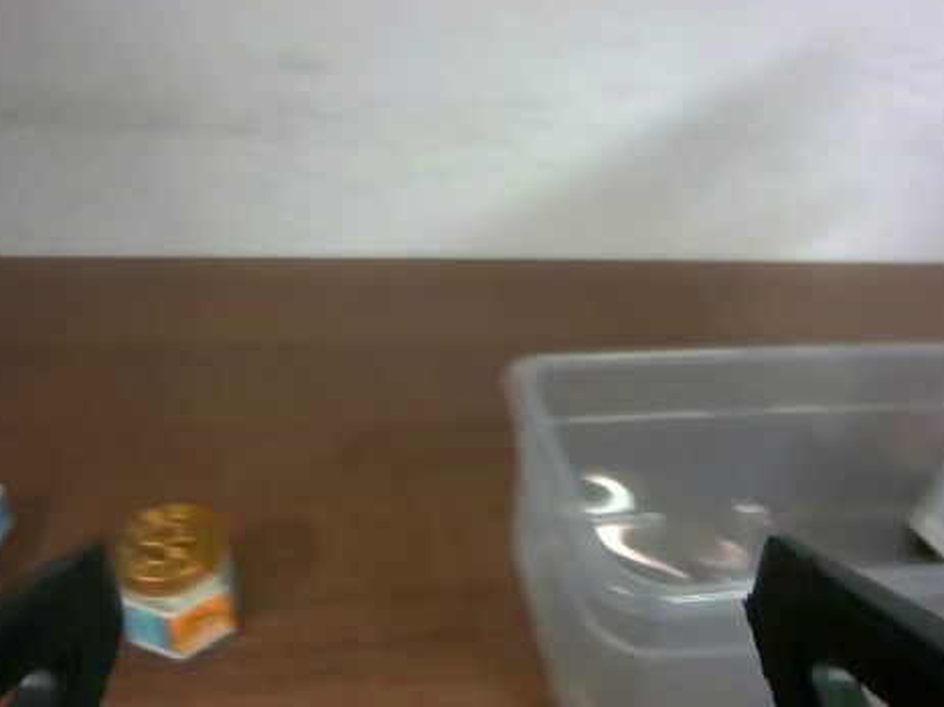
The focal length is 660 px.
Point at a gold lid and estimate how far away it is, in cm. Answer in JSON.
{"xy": [171, 545], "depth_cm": 25.2}
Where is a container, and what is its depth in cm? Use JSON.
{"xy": [697, 450], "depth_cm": 32.8}
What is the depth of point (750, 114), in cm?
60.2
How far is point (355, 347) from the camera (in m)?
0.483
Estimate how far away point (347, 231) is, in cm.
61.8
